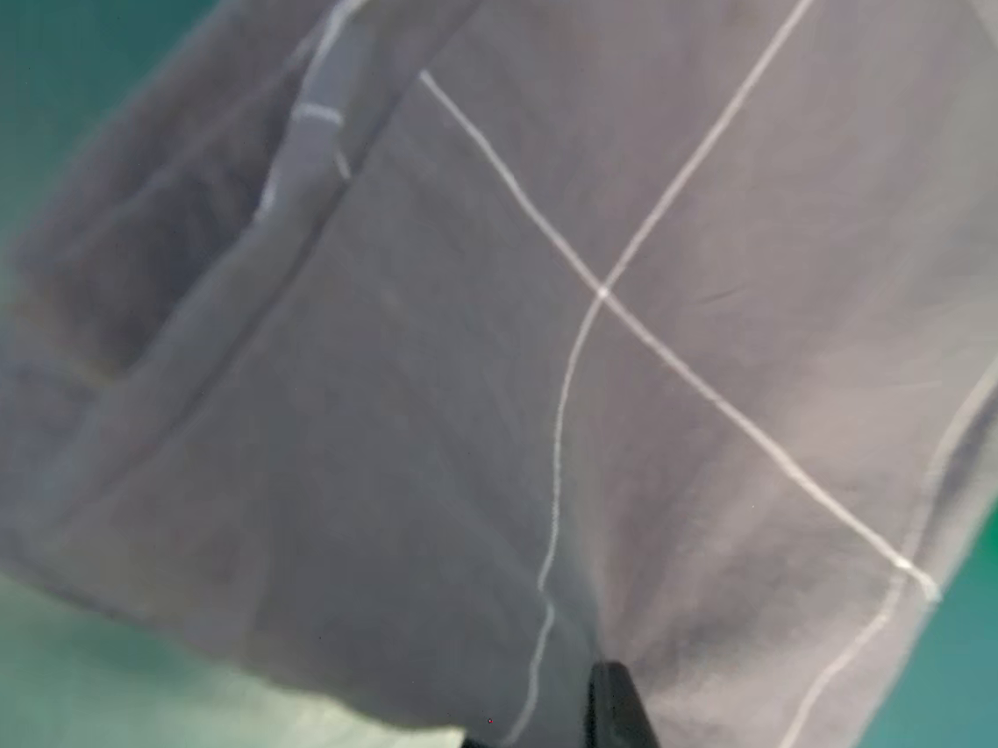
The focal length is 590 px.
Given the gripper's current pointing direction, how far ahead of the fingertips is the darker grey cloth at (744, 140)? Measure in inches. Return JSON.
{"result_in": 2}

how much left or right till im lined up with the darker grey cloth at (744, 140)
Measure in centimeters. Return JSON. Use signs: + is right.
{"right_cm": 3}

